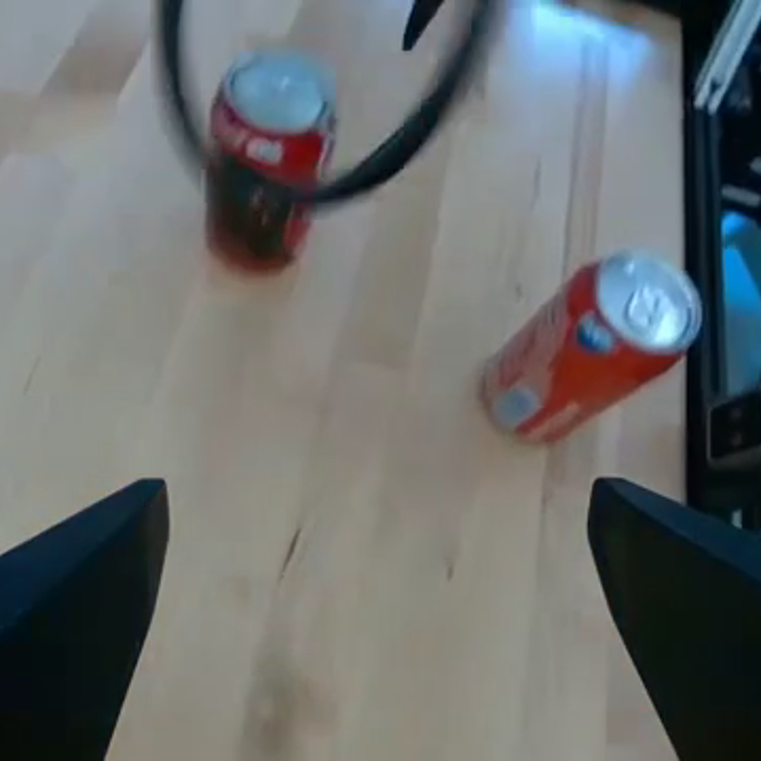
breadth of the can at pixel x=609, y=335	61 mm
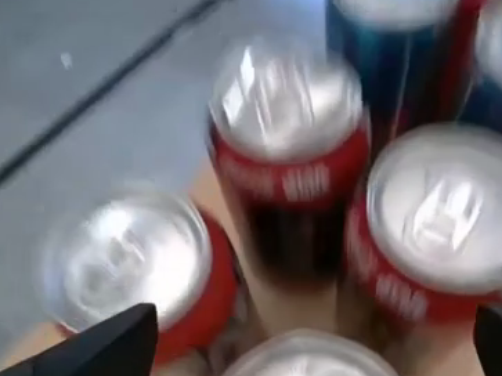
breadth of the canned beverage at pixel x=288, y=115	58 mm
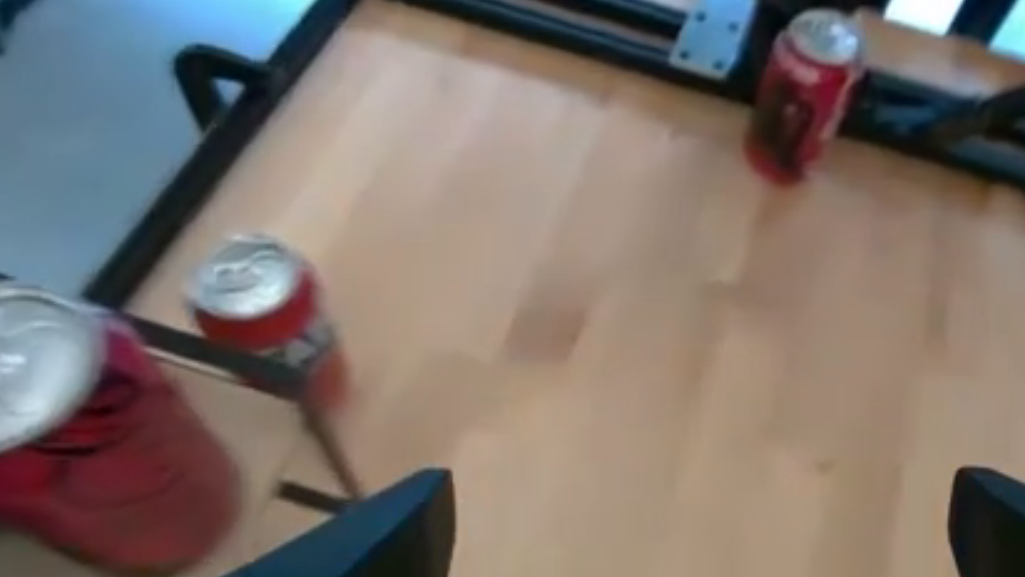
breadth of the red can at pixel x=814, y=68	65 mm
